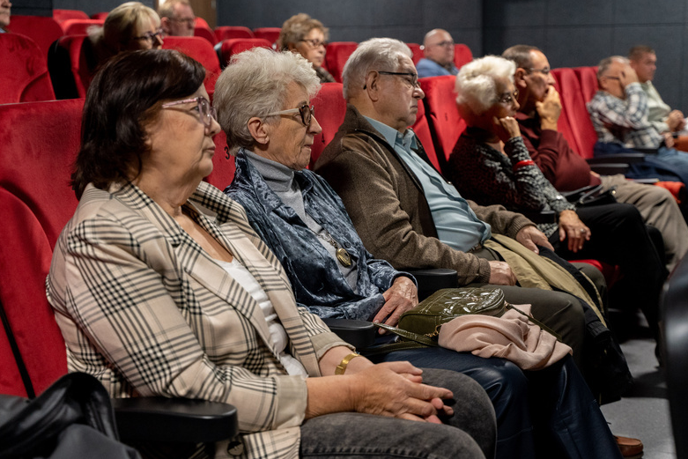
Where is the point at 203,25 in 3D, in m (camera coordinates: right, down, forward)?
(-1.36, -1.96, 7.18)

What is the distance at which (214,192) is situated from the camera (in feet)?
4.89

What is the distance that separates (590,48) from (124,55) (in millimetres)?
7576

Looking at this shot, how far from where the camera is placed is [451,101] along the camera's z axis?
10.4 ft

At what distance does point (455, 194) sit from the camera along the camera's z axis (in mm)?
2404

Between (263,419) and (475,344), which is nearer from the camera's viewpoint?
(263,419)

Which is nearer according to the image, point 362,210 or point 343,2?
point 362,210

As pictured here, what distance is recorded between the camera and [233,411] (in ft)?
3.40

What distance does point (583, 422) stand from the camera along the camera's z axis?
161 cm

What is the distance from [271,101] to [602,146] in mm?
3187

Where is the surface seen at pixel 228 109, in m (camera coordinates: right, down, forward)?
(-0.28, -0.29, 1.80)

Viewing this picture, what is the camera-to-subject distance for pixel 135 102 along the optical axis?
1.23m

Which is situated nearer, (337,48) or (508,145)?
(508,145)

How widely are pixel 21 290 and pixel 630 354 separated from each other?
2.34 m

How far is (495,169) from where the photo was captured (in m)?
2.70

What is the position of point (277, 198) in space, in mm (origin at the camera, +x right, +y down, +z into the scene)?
(-152, -71, 1713)

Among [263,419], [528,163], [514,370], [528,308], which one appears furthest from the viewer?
[528,163]

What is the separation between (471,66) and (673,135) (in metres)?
2.68

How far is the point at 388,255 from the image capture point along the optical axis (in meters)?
2.06

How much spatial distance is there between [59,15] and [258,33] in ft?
7.05

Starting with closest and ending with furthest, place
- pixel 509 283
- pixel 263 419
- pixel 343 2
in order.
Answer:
1. pixel 263 419
2. pixel 509 283
3. pixel 343 2

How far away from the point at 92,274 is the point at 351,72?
1.46 m

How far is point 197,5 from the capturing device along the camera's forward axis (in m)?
8.96
